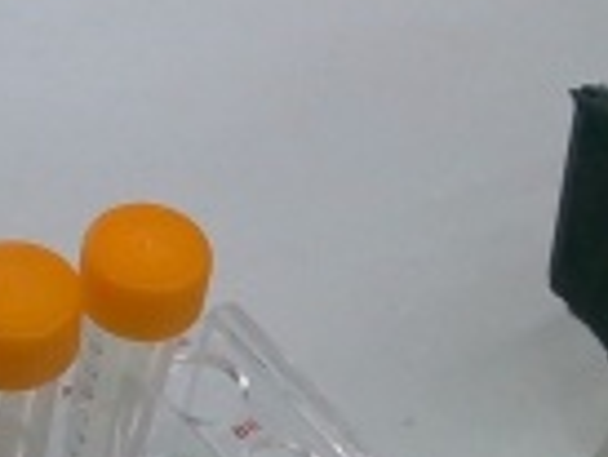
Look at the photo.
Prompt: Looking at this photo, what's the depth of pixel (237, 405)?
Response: From the lens, pixel (237, 405) is about 19.8cm away.

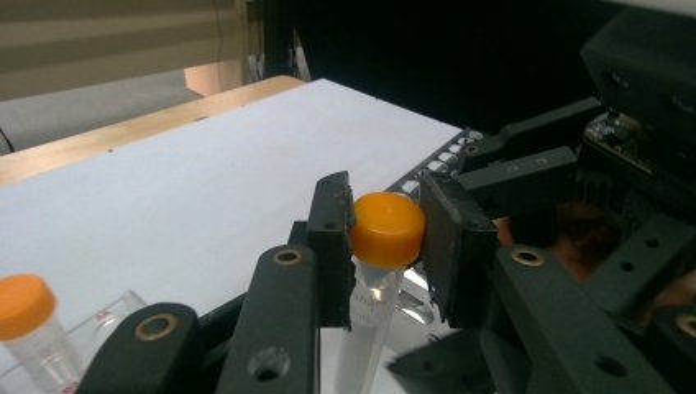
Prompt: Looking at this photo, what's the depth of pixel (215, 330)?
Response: From the lens, pixel (215, 330) is about 6.7cm away.

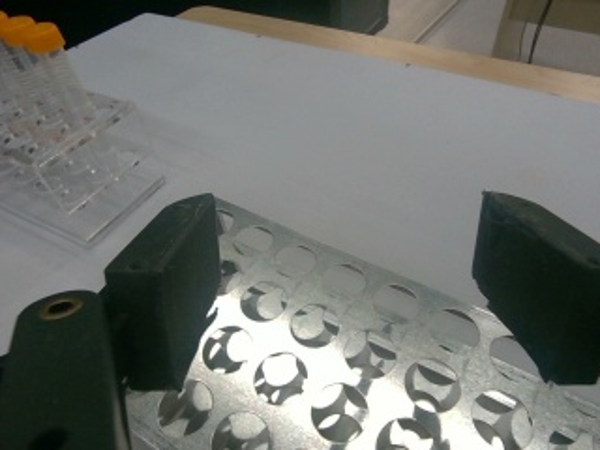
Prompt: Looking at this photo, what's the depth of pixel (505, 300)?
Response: From the lens, pixel (505, 300) is about 9.1cm away.

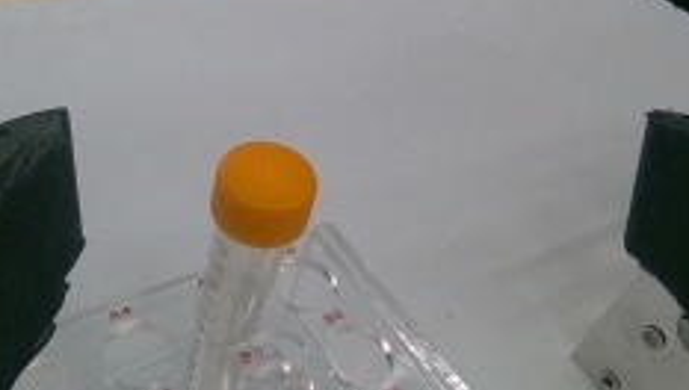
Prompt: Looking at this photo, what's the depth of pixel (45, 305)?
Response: From the lens, pixel (45, 305) is about 8.3cm away.

